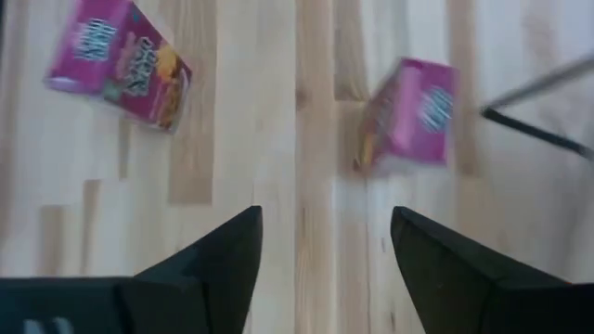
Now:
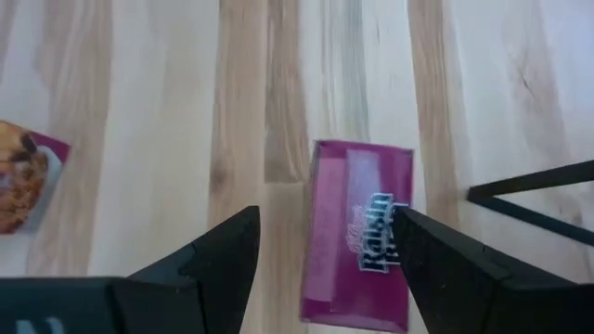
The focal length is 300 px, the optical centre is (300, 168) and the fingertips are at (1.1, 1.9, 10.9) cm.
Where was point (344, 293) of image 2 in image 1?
[414, 145]
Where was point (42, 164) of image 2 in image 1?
[181, 82]
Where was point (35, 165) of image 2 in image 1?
[179, 82]
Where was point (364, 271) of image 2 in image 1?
[427, 133]
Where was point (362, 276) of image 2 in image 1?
[426, 136]
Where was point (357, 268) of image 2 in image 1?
[424, 131]
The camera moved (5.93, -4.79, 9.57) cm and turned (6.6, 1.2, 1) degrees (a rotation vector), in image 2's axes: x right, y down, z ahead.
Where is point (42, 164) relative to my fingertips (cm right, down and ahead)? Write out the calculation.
Same point in image 1: (181, 82)
Lens distortion: small
With the camera's turn undone = (181, 82) rotated by (-6.6, -1.2, -1) degrees = (176, 120)
Parallax in x = 176 - 42 = 134 px
Pixels from centre = 176 - 300 = -124 px
Depth = (focal length × move right - pixels from centre × move ahead) / parallax = (300 × 5.93 - (-124) × 9.57) / 134 = (1779 - (-1186.68)) / 134 = 2965.68 / 134 = 22.1 cm
Right of the camera ≈ -19.3 cm
Down from the camera ≈ -0.3 cm
Offset = (right, down, depth) - fingertips = (-19.3, -0.3, 22.1) - (1.1, 1.9, 10.9) = (-20.4, -2.2, 11.2) cm
Would the fingertips close on that exact spot? no
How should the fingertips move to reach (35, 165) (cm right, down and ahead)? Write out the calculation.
Same point in image 1: (179, 82)
Lens distortion: small
With the camera's turn undone = (179, 82) rotated by (-6.6, -1.2, -1) degrees = (174, 120)
Parallax in x = 174 - 35 = 139 px
Pixels from centre = 174 - 300 = -126 px
Depth = (focal length × move right - pixels from centre × move ahead) / parallax = (300 × 5.93 - (-126) × 9.57) / 139 = (1779 - (-1205.82)) / 139 = 2984.82 / 139 = 21.5 cm
Right of the camera ≈ -19.2 cm
Down from the camera ≈ -0.2 cm
Offset = (right, down, depth) - fingertips = (-19.2, -0.2, 21.5) - (1.1, 1.9, 10.9) = (-20.3, -2.1, 10.6) cm
Would the fingertips close on that exact spot? no
